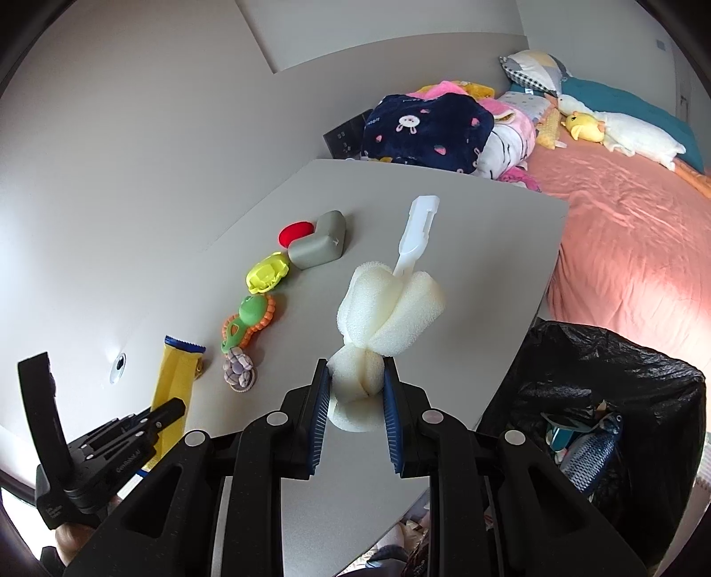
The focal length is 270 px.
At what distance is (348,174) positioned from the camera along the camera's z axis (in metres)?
0.426

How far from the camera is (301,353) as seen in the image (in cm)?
24.0

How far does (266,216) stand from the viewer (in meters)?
0.430

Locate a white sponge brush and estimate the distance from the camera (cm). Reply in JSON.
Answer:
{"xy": [385, 311], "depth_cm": 11.7}

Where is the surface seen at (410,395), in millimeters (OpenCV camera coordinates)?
(19, 35, 92)

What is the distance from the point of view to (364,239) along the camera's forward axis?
0.306 meters

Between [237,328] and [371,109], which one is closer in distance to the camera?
[237,328]

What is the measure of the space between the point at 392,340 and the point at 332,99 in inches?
23.12

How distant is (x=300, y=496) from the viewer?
16.1 centimetres

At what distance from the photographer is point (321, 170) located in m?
0.474

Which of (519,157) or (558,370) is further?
(519,157)

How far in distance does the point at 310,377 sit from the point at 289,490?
0.323ft

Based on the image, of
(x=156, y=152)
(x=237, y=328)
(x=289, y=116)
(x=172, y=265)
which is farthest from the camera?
(x=289, y=116)

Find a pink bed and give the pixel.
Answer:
[622, 231]

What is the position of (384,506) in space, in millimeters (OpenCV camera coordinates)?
(19, 140, 143)

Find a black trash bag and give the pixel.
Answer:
(600, 400)

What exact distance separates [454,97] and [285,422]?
569 millimetres

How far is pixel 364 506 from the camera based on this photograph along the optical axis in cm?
14.7

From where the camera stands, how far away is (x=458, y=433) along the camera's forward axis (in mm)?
68

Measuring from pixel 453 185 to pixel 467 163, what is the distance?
17.1cm
